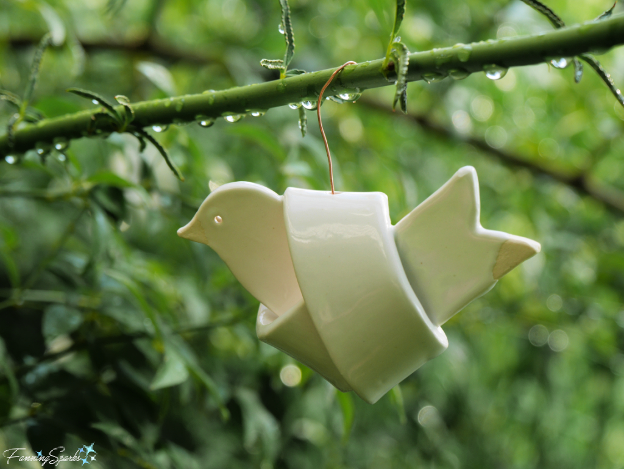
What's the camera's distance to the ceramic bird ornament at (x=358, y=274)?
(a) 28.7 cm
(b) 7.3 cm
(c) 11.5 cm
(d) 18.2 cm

d

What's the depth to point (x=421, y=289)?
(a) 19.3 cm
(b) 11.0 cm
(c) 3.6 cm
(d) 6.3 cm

a

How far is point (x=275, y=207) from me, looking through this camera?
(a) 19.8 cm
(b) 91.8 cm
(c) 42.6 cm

a

